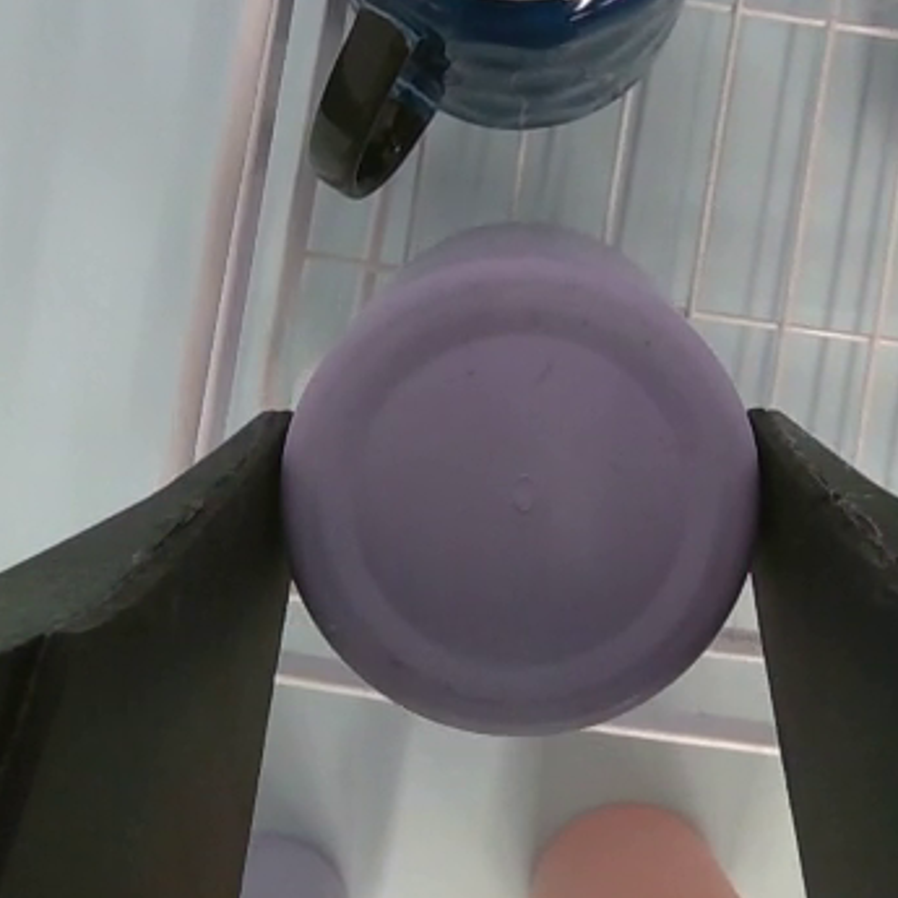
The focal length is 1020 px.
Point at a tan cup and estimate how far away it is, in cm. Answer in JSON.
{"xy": [623, 870], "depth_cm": 28.1}
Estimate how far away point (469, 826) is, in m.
0.316
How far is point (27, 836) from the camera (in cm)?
6.7
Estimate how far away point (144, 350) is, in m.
0.313
